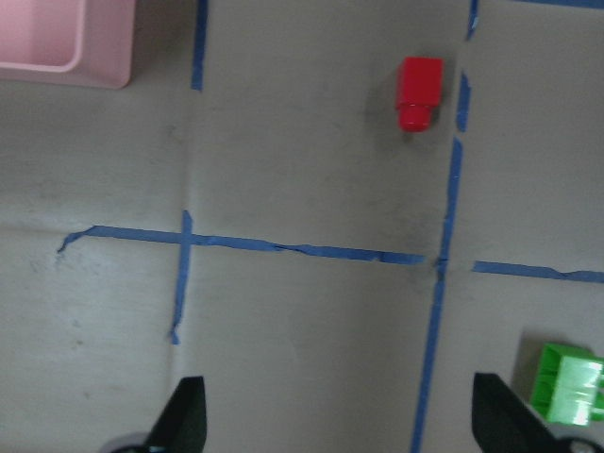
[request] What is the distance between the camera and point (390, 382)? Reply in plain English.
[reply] Around 41.7 centimetres.
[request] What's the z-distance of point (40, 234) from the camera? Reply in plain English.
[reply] Close to 40.9 centimetres.
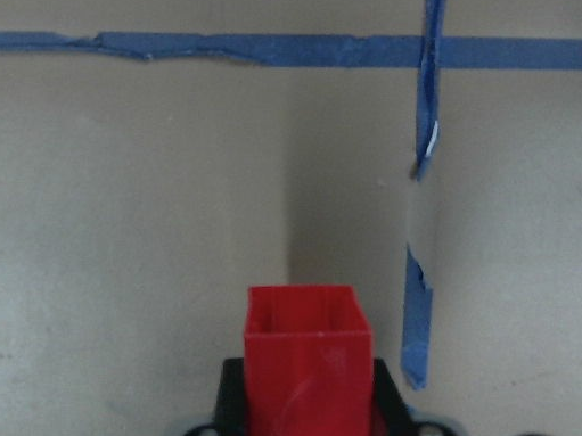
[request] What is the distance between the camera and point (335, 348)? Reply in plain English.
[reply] Around 12.9 centimetres.
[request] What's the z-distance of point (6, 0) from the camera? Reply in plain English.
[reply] Close to 15.2 centimetres.
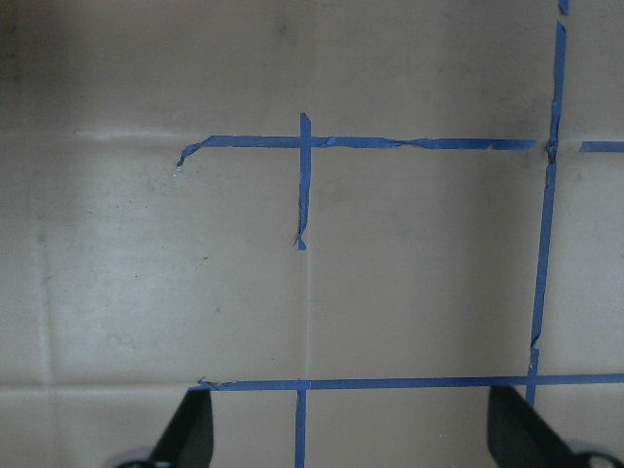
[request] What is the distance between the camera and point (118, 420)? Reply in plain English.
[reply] Around 45.4 centimetres.
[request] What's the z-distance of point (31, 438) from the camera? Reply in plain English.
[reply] Close to 45.1 centimetres.
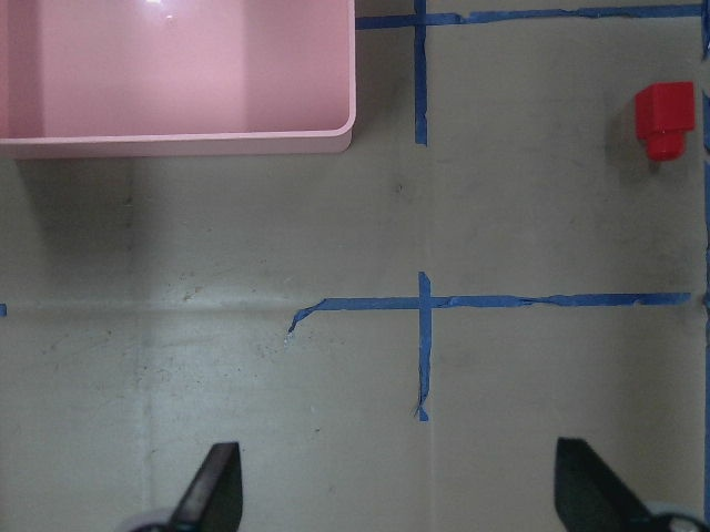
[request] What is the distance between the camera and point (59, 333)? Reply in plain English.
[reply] Around 45.8 centimetres.
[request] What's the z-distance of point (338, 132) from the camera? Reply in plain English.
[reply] Close to 34.0 centimetres.
